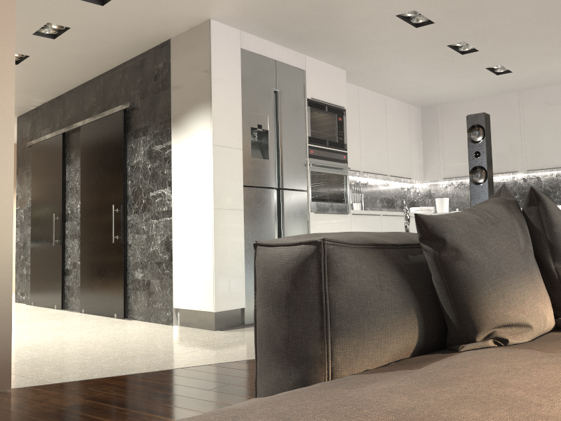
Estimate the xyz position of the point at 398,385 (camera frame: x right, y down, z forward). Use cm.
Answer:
(21, 30, 101)

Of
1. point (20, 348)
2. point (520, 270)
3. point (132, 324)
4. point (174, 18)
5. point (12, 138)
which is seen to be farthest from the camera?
point (132, 324)

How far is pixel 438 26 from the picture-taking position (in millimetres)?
4911

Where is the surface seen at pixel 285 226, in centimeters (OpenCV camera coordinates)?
(5, 15, 534)

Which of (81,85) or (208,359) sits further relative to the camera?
(81,85)

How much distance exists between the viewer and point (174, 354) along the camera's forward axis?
3.79 metres

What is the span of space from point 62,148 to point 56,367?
13.1ft

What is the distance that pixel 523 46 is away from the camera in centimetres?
543

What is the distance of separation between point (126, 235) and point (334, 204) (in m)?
2.03

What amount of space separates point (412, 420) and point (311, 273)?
1.73 ft

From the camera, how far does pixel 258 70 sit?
17.0 ft

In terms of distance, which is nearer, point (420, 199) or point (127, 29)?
point (127, 29)

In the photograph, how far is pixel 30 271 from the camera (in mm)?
7711

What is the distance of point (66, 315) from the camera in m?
6.36

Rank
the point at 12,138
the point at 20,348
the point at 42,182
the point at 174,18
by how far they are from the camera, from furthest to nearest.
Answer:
the point at 42,182, the point at 174,18, the point at 20,348, the point at 12,138

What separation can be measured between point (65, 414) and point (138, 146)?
3498mm

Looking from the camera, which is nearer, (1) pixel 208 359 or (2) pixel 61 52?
(1) pixel 208 359

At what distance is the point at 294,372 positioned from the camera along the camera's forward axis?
4.33 feet

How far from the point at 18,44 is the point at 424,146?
16.5ft

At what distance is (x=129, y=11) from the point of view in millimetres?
4671

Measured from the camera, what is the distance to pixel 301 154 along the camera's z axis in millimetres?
5588

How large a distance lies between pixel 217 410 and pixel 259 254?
500mm

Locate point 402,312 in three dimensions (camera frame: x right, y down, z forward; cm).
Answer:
(28, 24, 133)
